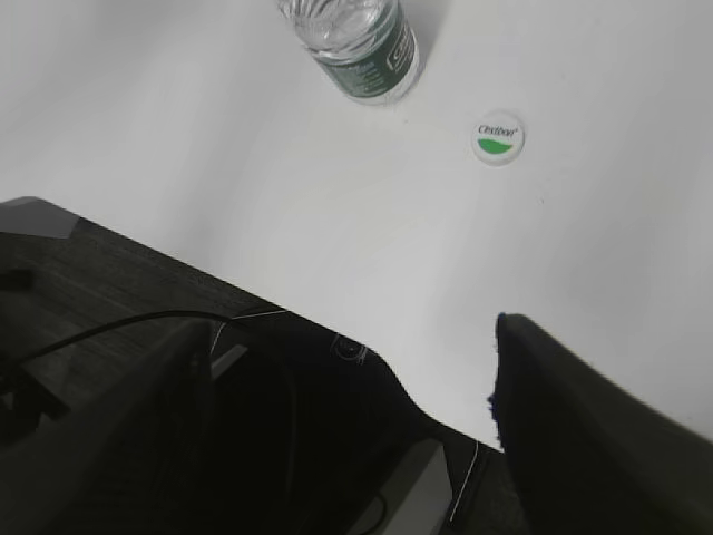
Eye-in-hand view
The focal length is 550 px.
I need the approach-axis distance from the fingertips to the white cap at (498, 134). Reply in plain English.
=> 9 in from the fingertips.
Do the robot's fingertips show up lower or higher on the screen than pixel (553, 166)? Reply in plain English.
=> The robot's fingertips are lower in the photo.
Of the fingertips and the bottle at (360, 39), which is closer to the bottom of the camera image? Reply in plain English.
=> The fingertips are closer to the bottom edge than the bottle at (360, 39).
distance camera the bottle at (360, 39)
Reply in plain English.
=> Estimated at 11 in.
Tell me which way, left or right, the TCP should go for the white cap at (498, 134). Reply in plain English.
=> Right, as far as I can tell.
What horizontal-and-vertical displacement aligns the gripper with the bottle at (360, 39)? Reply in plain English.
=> Adjust 0 in right and 2 in up.
